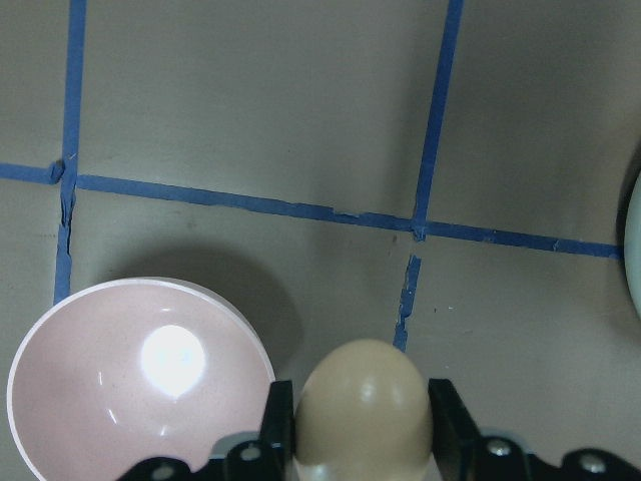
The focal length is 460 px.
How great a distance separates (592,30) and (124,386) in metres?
0.40

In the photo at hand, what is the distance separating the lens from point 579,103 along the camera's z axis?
0.32 m

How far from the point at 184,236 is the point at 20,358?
4.60 inches

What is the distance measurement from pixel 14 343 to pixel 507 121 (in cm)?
37.4

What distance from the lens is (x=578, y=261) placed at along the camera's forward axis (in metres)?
0.34

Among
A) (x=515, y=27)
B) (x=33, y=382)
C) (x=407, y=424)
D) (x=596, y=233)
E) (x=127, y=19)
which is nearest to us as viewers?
(x=407, y=424)

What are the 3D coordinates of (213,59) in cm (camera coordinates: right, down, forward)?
(-7.1, -11.8, 30.0)

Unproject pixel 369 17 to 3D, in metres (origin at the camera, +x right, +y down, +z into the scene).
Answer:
(0.030, -0.147, 0.304)

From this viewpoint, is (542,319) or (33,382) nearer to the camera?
(33,382)

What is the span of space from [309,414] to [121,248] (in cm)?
22.4

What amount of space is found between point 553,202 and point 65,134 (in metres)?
0.34

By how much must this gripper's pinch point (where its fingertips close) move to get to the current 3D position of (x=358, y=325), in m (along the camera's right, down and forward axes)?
(0.013, 0.003, 0.177)

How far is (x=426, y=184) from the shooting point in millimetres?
325

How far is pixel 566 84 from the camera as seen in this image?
32.1cm

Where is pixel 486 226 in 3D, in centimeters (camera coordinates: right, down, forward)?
(11.7, -1.1, 33.3)

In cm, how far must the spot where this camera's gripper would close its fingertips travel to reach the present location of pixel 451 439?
4.0

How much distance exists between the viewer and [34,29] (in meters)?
0.29

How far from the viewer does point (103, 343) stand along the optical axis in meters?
0.31

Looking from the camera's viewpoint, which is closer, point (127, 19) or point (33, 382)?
point (33, 382)

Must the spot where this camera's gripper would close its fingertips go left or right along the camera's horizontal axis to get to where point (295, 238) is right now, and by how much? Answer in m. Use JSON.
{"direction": "left", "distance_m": 0.031}

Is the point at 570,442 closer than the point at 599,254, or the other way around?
the point at 599,254

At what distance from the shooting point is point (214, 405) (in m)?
0.33

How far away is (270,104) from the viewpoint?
307 millimetres

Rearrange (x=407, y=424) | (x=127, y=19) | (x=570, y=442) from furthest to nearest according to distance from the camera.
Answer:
1. (x=570, y=442)
2. (x=127, y=19)
3. (x=407, y=424)

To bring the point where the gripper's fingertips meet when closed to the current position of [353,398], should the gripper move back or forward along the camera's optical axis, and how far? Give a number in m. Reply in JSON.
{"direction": "back", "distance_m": 0.024}

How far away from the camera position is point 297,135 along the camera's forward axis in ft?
1.02

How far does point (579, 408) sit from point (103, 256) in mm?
374
